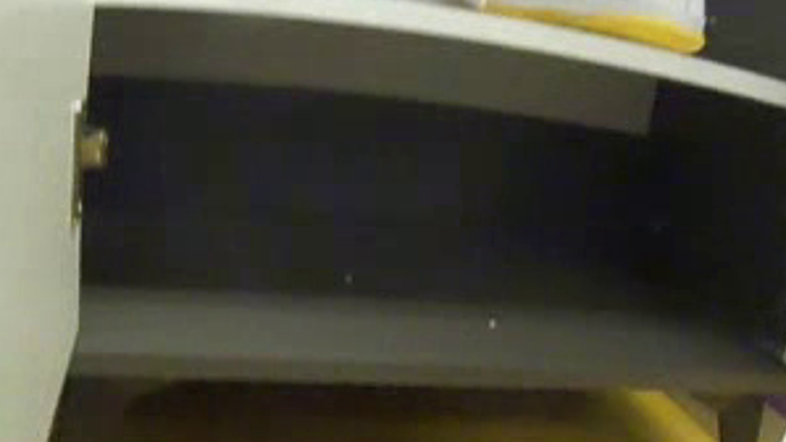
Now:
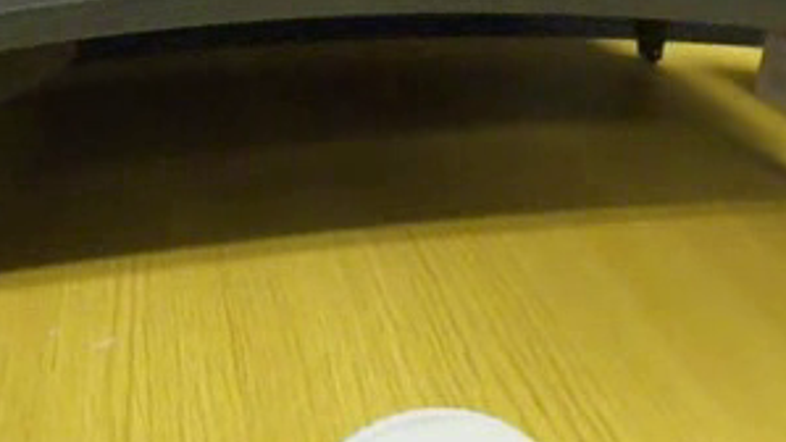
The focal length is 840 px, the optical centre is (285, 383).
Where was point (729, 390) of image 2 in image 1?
out of view
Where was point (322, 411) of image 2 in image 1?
out of view
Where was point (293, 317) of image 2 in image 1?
out of view
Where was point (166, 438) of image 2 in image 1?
out of view
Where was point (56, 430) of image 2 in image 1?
out of view
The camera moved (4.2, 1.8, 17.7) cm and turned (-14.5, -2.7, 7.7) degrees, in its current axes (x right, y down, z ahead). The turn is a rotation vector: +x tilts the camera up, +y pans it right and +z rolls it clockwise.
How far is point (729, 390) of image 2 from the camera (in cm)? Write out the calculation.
Match in image 1: out of view, so can't triangulate
Estimated depth ≈ 27.0 cm
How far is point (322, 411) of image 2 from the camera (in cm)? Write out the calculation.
Match in image 1: out of view, so can't triangulate
Estimated depth ≈ 27.4 cm
